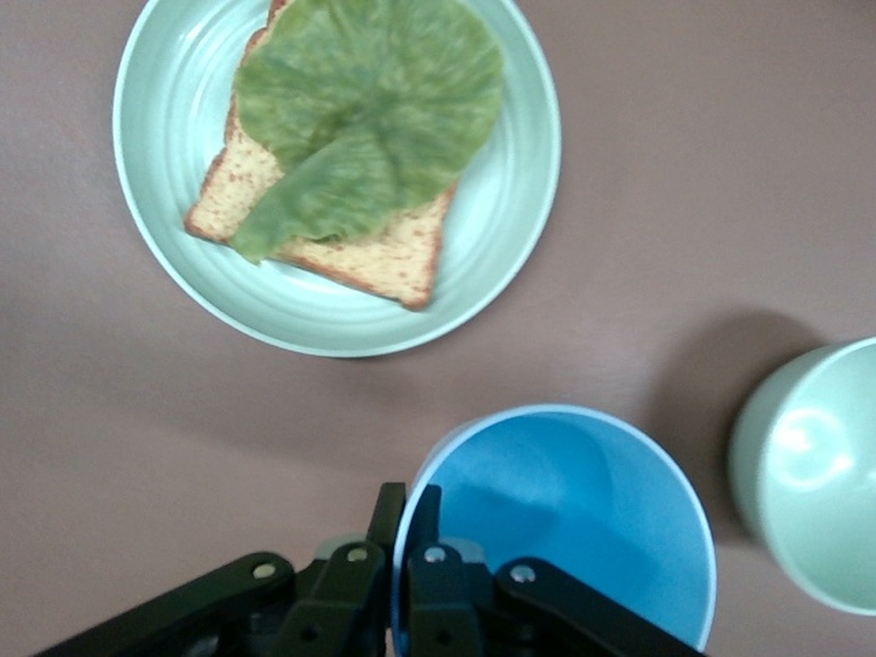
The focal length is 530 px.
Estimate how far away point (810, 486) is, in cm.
29.4
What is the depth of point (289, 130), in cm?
23.1
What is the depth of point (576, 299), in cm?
28.3
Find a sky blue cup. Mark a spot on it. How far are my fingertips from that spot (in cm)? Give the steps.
Where the fingertips would meet: at (409, 535), depth: about 16.4 cm
Sky blue cup: at (564, 485), depth: about 18.2 cm
Ahead = object depth - fingertip depth = 18.2 - 16.4 = 1.8 cm
Right of the fingertips: about 5.2 cm
Down from the fingertips: about -1.0 cm
Straight-line distance = sqrt(ahead^2 + right^2 + down^2) = sqrt(1.8^2 + 5.2^2 + (-1.0)^2) = 5.6 cm
